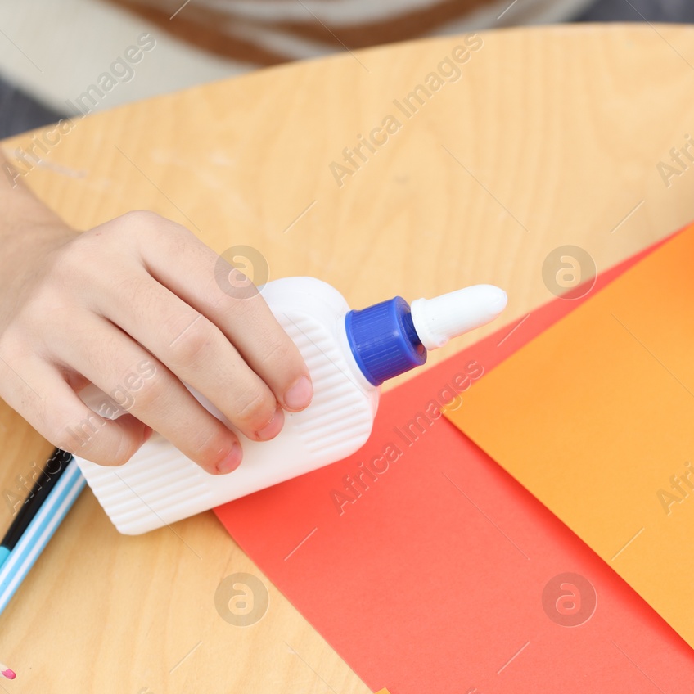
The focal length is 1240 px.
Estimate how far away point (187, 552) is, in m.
0.379
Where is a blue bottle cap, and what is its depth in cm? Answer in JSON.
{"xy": [384, 340], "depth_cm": 34.7}
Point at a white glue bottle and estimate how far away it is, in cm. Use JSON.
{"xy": [309, 430], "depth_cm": 36.3}
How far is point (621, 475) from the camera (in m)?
0.381
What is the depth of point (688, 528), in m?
0.370
